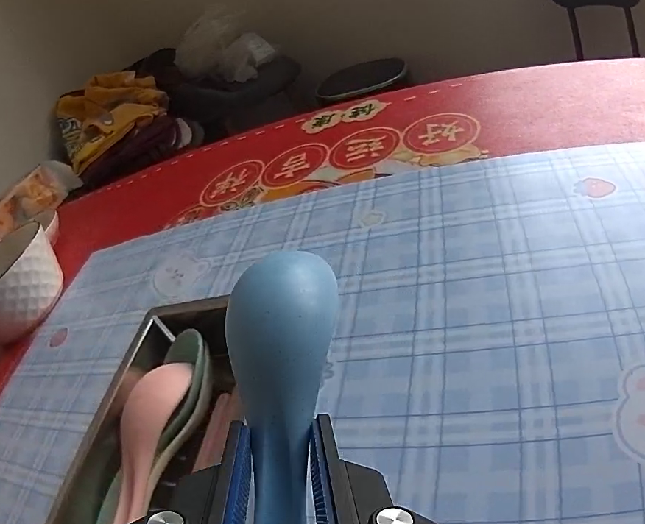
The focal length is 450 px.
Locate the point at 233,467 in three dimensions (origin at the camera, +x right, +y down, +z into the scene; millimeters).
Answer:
(-19, 46, 93)

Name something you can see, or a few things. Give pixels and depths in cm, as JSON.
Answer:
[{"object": "box", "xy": [146, 345], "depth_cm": 24.2}, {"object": "blue spoon", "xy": [282, 345], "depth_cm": 12.2}, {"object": "pink spoon", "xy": [146, 420], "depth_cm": 19.6}]

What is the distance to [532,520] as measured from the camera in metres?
0.135

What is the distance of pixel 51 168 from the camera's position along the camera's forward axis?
0.718 m

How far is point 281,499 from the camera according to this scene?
0.104 meters

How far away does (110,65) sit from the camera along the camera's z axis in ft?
3.595

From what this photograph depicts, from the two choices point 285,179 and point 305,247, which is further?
point 285,179

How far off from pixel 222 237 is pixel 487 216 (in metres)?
0.214

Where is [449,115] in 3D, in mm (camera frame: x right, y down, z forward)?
(122, -142, 409)

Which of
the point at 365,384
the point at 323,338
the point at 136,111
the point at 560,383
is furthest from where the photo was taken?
the point at 136,111

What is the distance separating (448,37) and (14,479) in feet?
4.011

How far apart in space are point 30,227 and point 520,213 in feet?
1.587

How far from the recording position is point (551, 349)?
0.622 ft

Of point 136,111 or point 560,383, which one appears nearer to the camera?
point 560,383

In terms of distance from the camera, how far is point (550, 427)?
0.162m

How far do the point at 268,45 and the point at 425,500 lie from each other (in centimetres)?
100.8

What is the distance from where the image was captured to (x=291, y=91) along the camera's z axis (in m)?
1.178

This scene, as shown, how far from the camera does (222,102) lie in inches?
37.52
